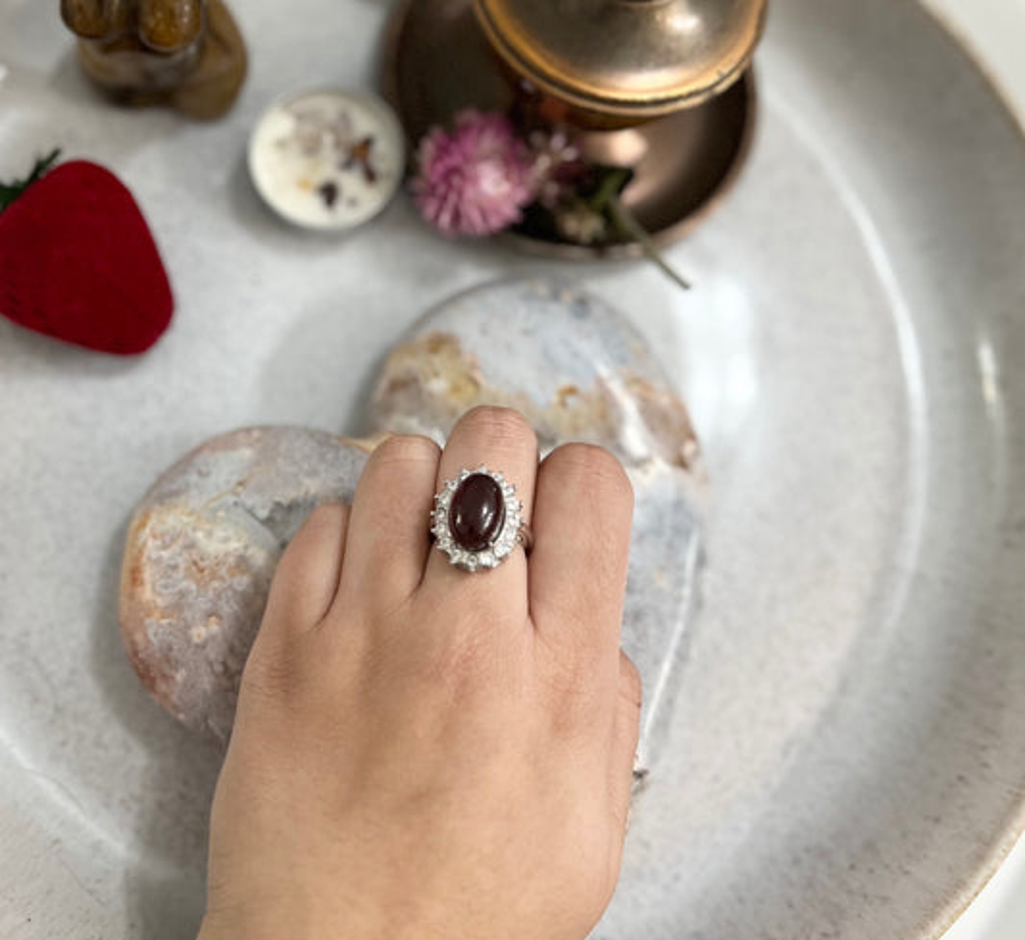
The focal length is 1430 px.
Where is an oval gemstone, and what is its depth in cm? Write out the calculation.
Position in the image: (475, 512)
Edges: (470, 550), (483, 473)
Span in pixels = √((483 - 470)² + (550 - 473)²) = 78 px
Actual span ≈ 1.4 cm
Depth = focal length · actual span / span in pixels = 1430 · 1.4 / 78 = 25.7 cm
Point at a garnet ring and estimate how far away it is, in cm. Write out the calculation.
Position in the image: (479, 519)
Edges: (466, 470), (489, 568)
Span in pixels = √((489 - 466)² + (568 - 470)²) = 101 px
Actual span ≈ 1.9 cm
Depth = focal length · actual span / span in pixels = 1430 · 1.9 / 101 = 26.9 cm
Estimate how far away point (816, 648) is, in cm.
35.1
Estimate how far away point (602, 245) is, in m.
0.35
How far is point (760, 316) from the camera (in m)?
0.37
